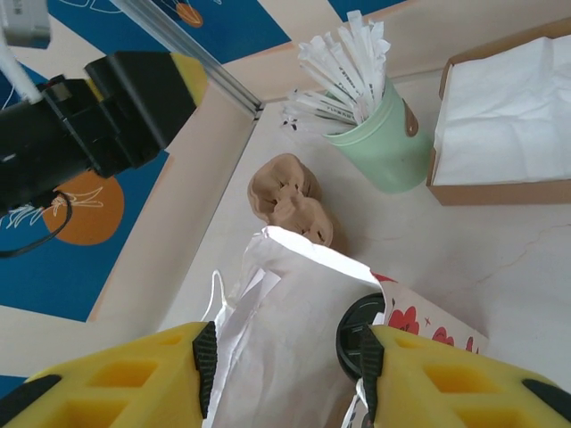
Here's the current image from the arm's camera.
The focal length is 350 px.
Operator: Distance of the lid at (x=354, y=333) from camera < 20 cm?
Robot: no
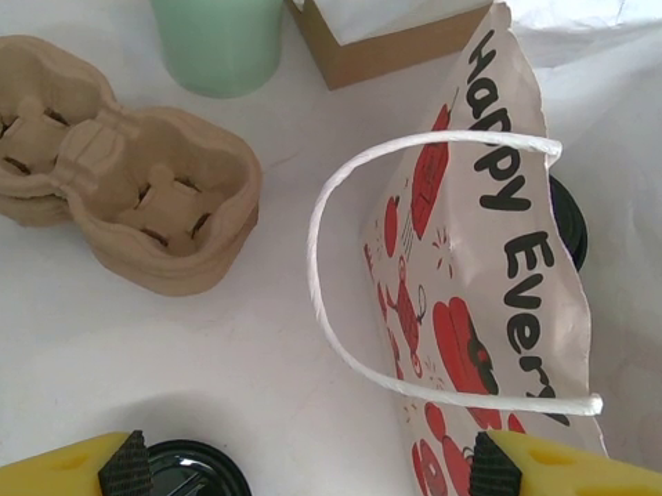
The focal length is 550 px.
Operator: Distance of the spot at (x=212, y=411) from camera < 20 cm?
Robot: no
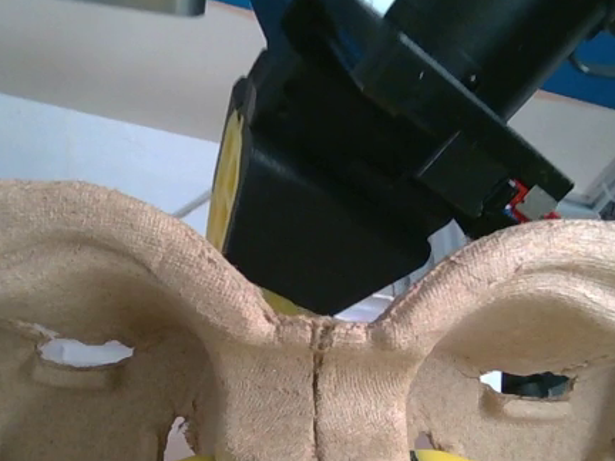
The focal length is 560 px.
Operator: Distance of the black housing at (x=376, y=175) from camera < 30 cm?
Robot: yes
